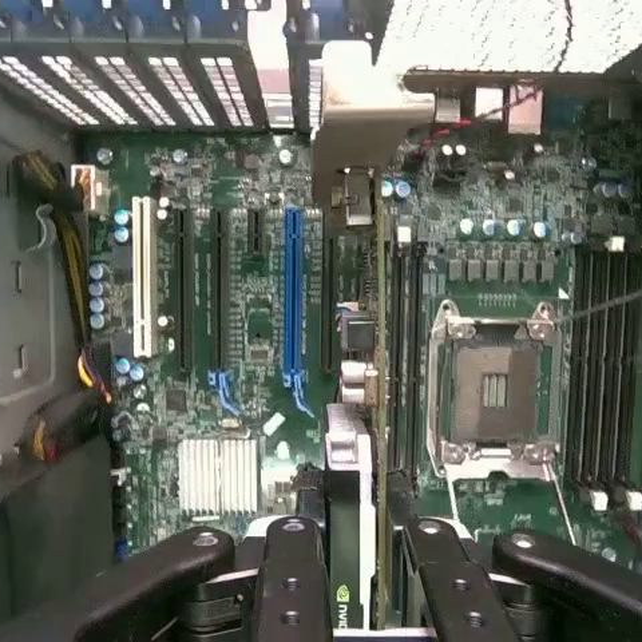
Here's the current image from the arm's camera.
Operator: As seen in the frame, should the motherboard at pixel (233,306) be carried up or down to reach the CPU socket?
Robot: down
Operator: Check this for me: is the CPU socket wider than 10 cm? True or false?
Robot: false
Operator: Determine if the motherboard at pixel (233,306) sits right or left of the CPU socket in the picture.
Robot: left
